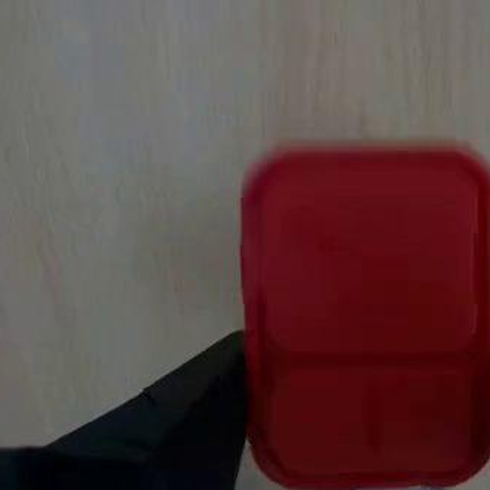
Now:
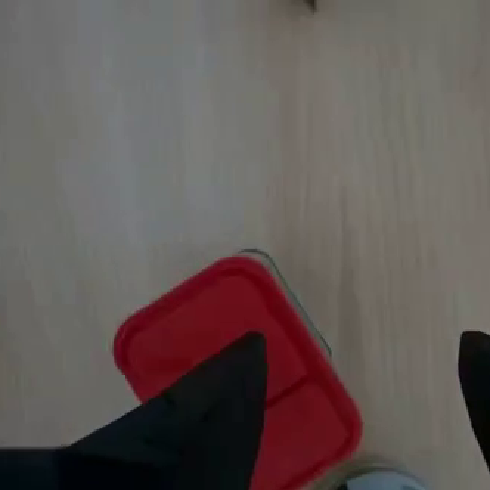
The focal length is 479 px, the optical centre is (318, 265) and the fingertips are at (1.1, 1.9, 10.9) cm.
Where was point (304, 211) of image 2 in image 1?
[310, 116]
